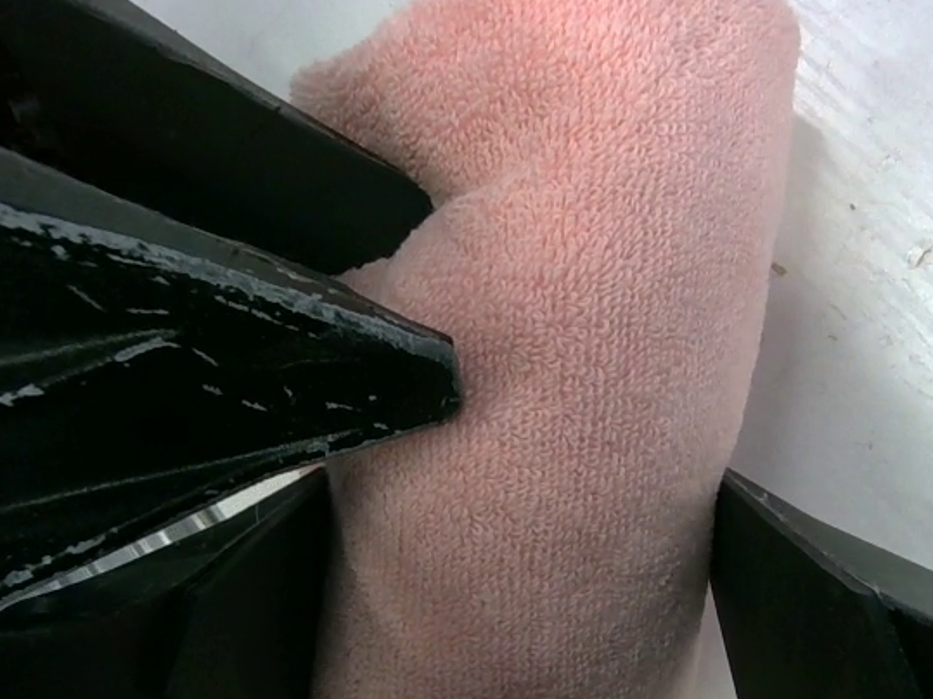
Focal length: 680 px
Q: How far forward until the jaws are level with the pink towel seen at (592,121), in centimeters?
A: Along the gripper's pointing direction, the pink towel lies ahead of the fingertips by 1.5 centimetres.
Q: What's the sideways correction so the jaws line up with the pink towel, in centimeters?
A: In the left-right direction, the pink towel is displaced from the claw by 1.1 centimetres right.
